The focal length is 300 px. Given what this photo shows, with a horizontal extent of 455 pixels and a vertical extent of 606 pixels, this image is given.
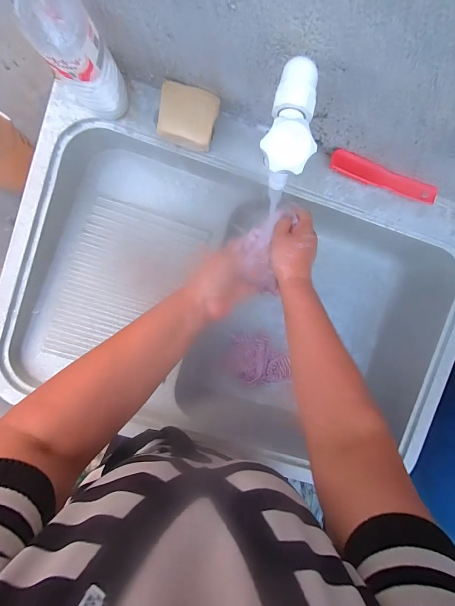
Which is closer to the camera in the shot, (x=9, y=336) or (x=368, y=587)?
(x=368, y=587)

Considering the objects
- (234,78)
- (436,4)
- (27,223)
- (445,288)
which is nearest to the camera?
(436,4)

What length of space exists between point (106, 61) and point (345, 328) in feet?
2.260

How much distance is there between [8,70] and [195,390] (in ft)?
6.232

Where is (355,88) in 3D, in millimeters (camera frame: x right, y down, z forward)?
(151, -254, 328)

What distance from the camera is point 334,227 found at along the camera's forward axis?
70.1cm

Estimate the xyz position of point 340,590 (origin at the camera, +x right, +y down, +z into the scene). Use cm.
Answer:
(7.6, 18.9, 20.2)

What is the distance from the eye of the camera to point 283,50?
12.07 inches

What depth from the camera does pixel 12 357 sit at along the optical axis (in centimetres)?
55.1

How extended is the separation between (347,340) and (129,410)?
561 mm

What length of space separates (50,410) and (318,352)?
310 millimetres

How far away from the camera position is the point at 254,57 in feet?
1.090

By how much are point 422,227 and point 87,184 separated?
623 millimetres

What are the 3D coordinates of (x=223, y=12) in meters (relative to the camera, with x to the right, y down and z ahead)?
(-0.004, -0.297, 0.288)

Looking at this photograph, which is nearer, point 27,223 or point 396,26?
point 396,26

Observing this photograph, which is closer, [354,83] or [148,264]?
[354,83]

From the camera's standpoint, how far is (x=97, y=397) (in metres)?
0.328

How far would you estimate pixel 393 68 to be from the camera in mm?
280

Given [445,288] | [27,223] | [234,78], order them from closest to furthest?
[234,78], [27,223], [445,288]

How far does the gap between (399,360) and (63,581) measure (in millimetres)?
666

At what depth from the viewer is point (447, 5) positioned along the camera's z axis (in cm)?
20.6

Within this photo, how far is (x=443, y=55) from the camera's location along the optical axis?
9.73 inches

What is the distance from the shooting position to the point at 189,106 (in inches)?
16.89
